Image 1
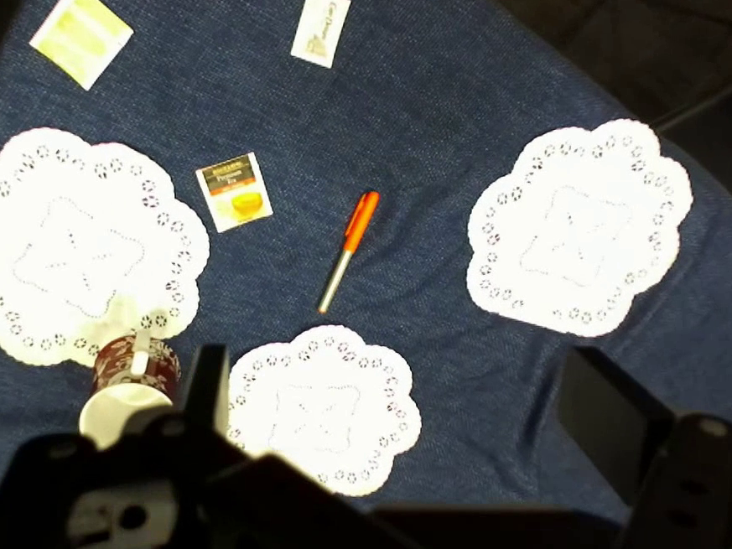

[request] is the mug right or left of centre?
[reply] left
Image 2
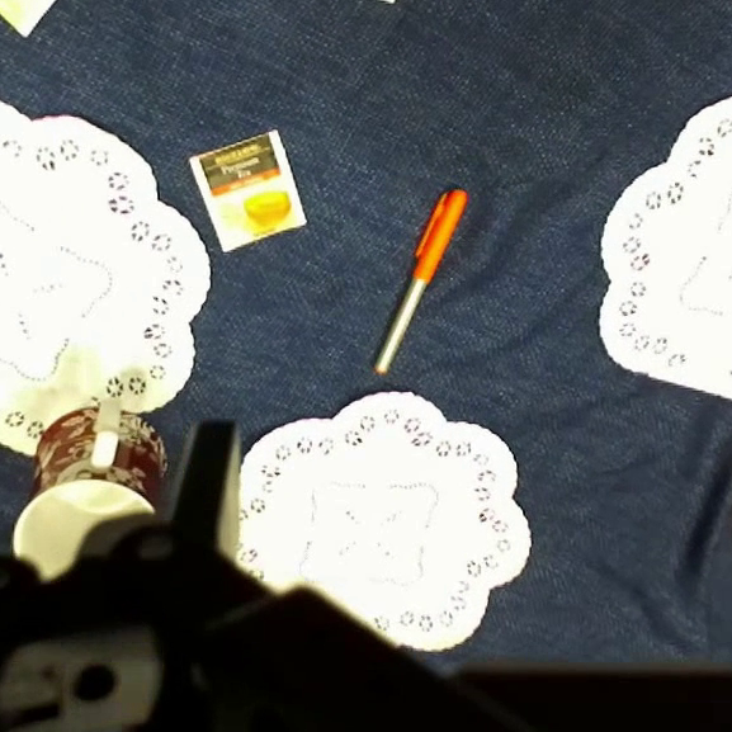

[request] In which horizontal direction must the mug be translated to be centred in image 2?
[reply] right
